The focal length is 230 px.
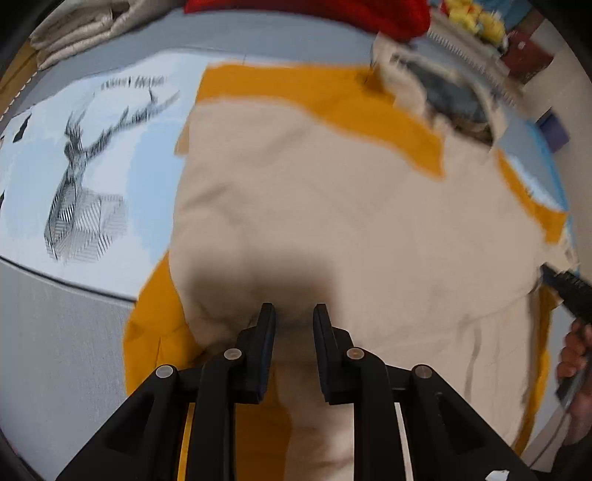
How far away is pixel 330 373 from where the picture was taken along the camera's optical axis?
0.071m

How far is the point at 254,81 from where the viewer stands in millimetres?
154

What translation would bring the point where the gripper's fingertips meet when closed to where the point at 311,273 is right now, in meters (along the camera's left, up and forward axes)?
(-0.011, 0.021, 0.006)

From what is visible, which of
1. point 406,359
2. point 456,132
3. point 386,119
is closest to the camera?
point 406,359

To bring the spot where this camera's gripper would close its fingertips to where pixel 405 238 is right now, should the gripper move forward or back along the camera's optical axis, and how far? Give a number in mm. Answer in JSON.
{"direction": "forward", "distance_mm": 36}

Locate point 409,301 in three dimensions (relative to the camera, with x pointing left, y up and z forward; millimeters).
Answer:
(-88, -39, 156)

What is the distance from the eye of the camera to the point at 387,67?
171 millimetres

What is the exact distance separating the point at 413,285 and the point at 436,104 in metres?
0.240

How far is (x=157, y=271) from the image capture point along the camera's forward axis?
0.124 m

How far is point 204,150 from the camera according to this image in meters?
0.130

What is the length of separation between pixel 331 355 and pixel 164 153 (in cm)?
19.8

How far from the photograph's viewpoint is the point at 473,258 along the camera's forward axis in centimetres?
18.1

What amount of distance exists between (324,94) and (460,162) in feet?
0.618

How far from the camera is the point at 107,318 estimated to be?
122 mm

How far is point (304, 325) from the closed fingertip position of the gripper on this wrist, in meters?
0.011

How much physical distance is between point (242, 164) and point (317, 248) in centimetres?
7.1

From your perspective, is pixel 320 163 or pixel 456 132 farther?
pixel 456 132

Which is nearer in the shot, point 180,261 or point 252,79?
point 180,261

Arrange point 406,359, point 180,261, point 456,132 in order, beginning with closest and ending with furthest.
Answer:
point 180,261
point 406,359
point 456,132

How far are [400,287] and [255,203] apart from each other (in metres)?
0.119

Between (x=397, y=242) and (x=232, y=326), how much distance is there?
0.434 ft

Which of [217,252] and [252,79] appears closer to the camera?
[217,252]

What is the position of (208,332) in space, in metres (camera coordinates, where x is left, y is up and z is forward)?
(0.049, -0.046, 0.117)

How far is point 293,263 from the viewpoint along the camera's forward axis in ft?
0.438

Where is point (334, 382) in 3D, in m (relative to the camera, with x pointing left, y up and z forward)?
(-0.014, -0.045, 0.068)

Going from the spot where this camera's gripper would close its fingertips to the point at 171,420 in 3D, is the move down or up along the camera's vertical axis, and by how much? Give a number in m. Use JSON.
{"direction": "down", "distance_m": 0.017}

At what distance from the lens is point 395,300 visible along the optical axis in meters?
0.153
